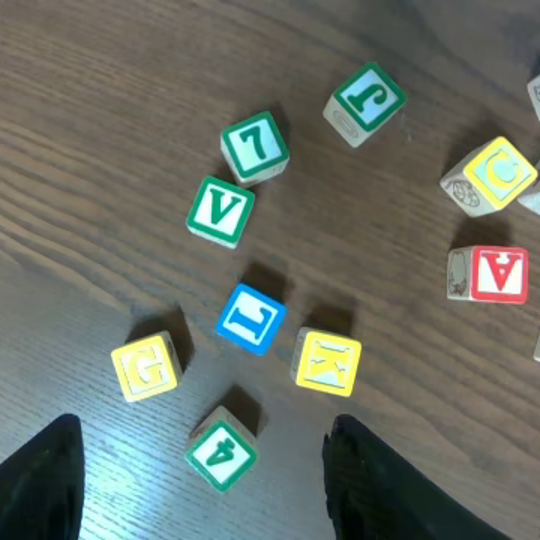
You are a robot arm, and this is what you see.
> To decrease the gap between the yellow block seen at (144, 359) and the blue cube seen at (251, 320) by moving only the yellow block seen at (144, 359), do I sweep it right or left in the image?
right
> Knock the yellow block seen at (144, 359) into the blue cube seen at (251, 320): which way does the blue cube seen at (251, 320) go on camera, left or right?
right
